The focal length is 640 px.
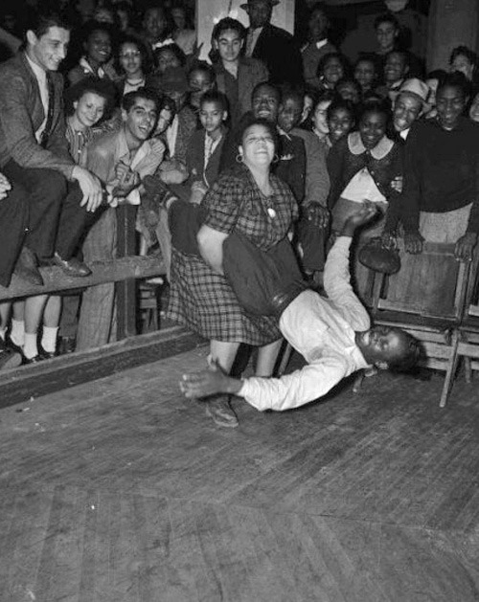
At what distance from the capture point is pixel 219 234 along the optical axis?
3.72 m

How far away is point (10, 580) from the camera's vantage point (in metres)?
2.57

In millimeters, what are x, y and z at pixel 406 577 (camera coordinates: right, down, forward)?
(710, 1176, 2738)

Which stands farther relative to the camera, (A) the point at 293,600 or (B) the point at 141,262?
(B) the point at 141,262

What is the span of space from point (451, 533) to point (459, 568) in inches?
10.5

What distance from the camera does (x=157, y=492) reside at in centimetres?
329

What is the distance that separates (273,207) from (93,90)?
1.68 meters

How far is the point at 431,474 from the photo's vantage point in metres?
3.69

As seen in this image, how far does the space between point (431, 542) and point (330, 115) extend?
394 cm

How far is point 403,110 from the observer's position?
19.0 ft

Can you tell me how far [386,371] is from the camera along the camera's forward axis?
544cm

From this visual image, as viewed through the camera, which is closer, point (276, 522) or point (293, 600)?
point (293, 600)

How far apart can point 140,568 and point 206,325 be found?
1639 mm

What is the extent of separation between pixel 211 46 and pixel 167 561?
6.02m

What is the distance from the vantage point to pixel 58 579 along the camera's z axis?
2598 millimetres

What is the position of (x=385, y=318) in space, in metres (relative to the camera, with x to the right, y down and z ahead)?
(1.18, 0.14, 5.21)

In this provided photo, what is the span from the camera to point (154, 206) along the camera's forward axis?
4.94 m

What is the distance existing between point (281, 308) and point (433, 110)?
12.8 feet

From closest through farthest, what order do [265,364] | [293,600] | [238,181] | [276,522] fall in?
[293,600] < [276,522] < [238,181] < [265,364]

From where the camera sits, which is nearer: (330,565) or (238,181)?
(330,565)

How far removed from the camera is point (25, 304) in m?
4.70

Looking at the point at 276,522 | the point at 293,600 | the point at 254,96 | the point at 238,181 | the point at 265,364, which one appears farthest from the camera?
the point at 254,96

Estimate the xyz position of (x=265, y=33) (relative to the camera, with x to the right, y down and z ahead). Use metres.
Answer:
(0.29, -2.91, 7.01)
